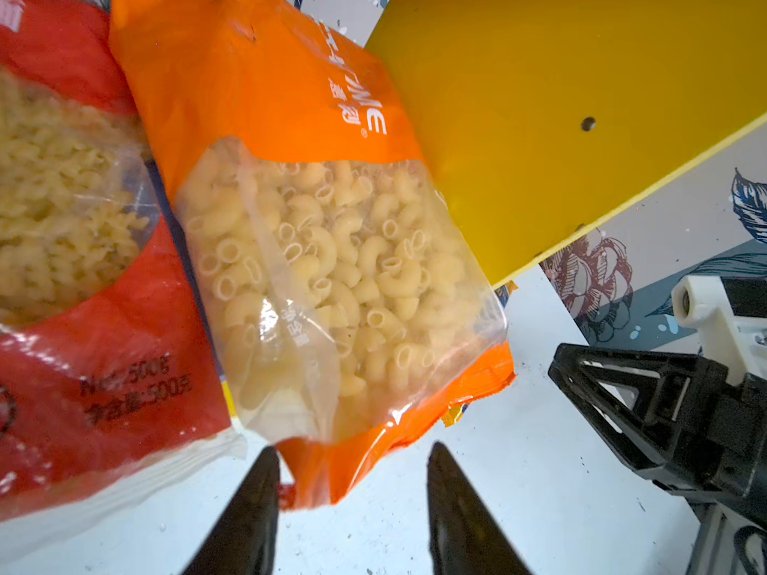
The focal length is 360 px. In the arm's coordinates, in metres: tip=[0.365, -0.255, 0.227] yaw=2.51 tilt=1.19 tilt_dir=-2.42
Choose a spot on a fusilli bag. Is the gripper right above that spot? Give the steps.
Fusilli bag: pixel (28, 374)
Going straight down, the gripper lands at: (292, 483)
Gap right in the picture ≈ -0.079 m
Gap up in the picture ≈ 0.018 m
Picture right, in the arm's axes = (cos(yaw), sin(yaw)) = (cos(2.51), sin(2.51)) = (-0.807, 0.590)
Picture up, in the arm's axes = (-sin(yaw), cos(yaw)) = (-0.590, -0.807)
Move = gap right × picture right + gap up × picture up = -0.079 × (-0.807, 0.590) + 0.018 × (-0.590, -0.807) = (0.053, -0.061) m
Goal = tip + move = (0.365, -0.255) + (0.053, -0.061) = (0.418, -0.316) m
Distance to move = √(0.053² + (-0.061)²) = 0.081 m
Lined up (within 0.02 m)? 0.081 ≥ 0.02, so no
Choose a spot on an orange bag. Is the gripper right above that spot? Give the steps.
Orange bag: pixel (352, 305)
Going straight down, the gripper lands at: (292, 483)
Gap right in the picture ≈ 0.017 m
Gap up in the picture ≈ 0.062 m
Picture right, in the arm's axes = (cos(yaw), sin(yaw)) = (cos(2.51), sin(2.51)) = (-0.807, 0.590)
Picture up, in the arm's axes = (-sin(yaw), cos(yaw)) = (-0.590, -0.807)
Move = gap right × picture right + gap up × picture up = 0.017 × (-0.807, 0.590) + 0.062 × (-0.590, -0.807) = (-0.050, -0.040) m
Goal = tip + move = (0.365, -0.255) + (-0.050, -0.040) = (0.315, -0.295) m
Distance to move = √((-0.050)² + (-0.040)²) = 0.064 m
Lined up (within 0.02 m)? 0.064 ≥ 0.02, so no
